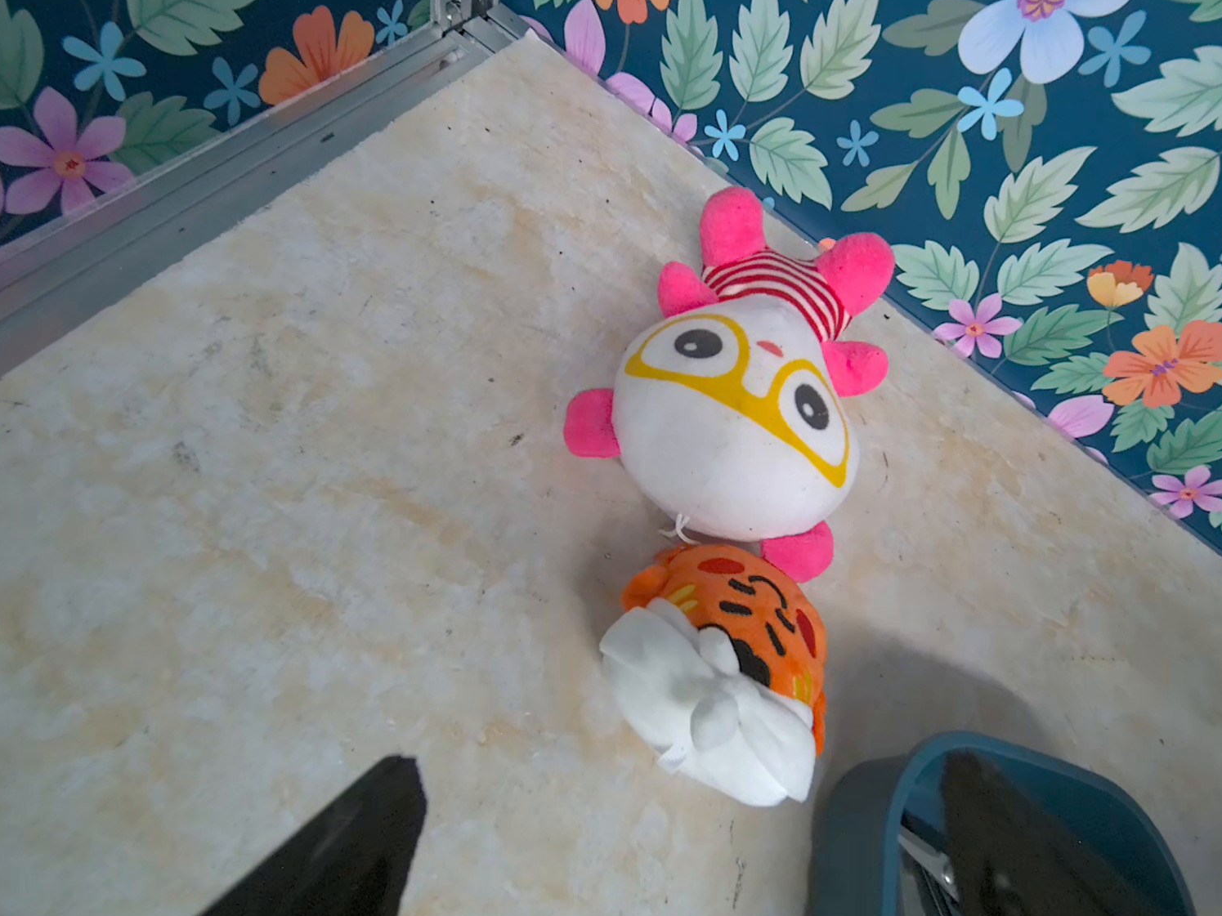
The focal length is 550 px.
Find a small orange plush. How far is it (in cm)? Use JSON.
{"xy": [730, 592], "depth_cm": 22.5}
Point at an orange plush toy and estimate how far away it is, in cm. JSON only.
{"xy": [713, 650], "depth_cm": 20.0}
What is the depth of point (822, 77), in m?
0.38
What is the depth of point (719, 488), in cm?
23.3
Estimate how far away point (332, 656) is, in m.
0.21
